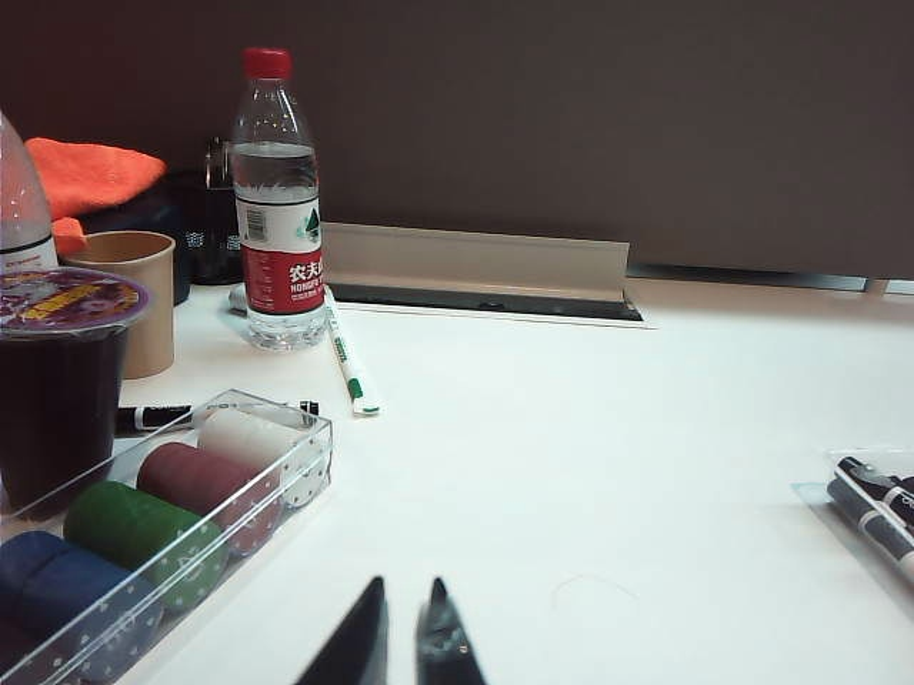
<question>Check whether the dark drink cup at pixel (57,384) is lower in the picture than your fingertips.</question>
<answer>no</answer>
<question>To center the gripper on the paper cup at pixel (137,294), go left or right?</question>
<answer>left</answer>
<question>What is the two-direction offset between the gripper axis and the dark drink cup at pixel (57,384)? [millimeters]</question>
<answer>left by 186 mm, down by 86 mm</answer>
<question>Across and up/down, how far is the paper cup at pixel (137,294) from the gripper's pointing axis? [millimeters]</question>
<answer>left by 165 mm, down by 62 mm</answer>
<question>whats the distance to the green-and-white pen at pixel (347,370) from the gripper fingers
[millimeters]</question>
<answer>418 mm</answer>
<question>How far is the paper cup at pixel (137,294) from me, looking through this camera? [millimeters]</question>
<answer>339 mm</answer>
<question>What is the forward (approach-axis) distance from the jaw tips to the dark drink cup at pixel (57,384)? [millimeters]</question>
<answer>193 mm</answer>
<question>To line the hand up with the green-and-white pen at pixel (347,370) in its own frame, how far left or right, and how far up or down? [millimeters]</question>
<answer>left by 89 mm, down by 182 mm</answer>
